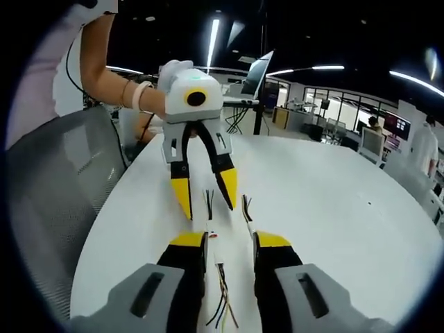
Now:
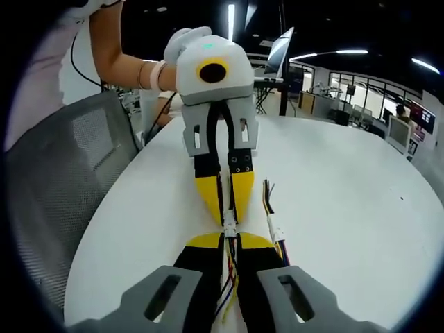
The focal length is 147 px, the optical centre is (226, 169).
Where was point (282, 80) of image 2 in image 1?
[257, 102]
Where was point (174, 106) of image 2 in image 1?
[154, 122]
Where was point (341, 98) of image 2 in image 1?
[315, 113]
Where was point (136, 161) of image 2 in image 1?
[124, 177]
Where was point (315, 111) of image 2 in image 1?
[288, 125]
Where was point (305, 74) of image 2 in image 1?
[280, 90]
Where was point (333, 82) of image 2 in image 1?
[308, 97]
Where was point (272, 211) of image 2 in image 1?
[250, 220]
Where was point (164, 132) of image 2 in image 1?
[147, 148]
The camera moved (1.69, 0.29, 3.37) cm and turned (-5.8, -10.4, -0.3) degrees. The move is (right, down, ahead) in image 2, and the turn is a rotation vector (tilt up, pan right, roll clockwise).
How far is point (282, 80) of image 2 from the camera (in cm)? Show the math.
In image 1: (257, 102)
Lens distortion: too large to triangulate
Depth by eye: about 45.1 cm
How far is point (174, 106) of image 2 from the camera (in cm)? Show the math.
In image 1: (154, 122)
Lens distortion: too large to triangulate
Depth by eye: about 86.4 cm
